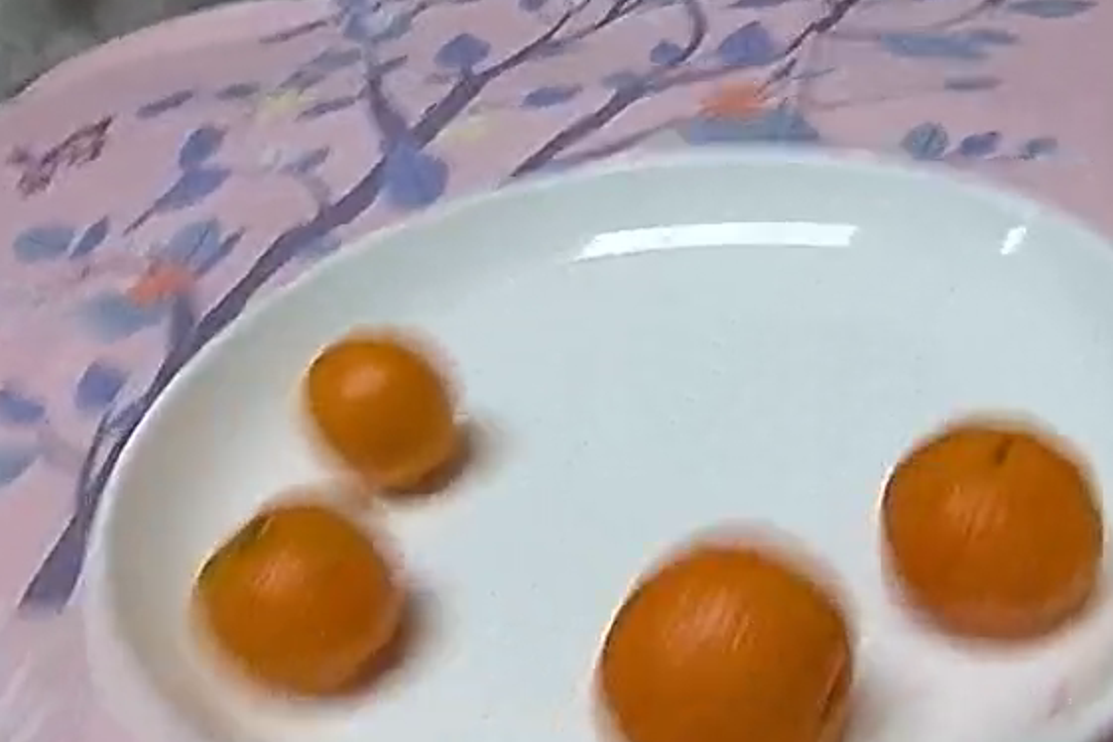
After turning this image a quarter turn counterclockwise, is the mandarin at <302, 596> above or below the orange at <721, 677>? below
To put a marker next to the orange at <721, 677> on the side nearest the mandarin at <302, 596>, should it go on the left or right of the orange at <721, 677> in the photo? left
